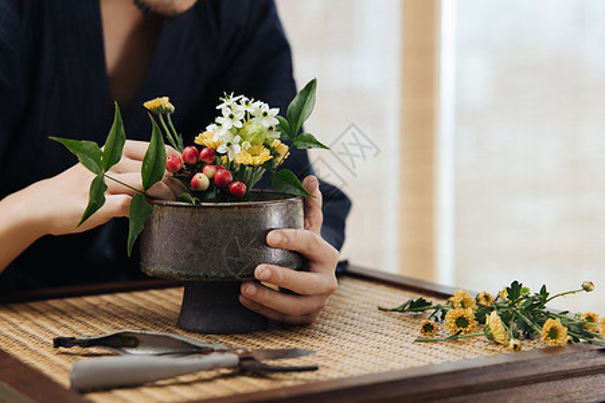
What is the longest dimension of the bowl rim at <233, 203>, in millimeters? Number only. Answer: 144
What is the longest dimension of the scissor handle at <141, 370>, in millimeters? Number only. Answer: 134
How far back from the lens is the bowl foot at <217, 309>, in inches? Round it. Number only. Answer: 45
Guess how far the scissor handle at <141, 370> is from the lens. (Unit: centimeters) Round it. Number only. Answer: 96
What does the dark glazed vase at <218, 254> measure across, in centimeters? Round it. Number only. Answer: 15
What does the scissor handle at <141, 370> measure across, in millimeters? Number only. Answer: 22
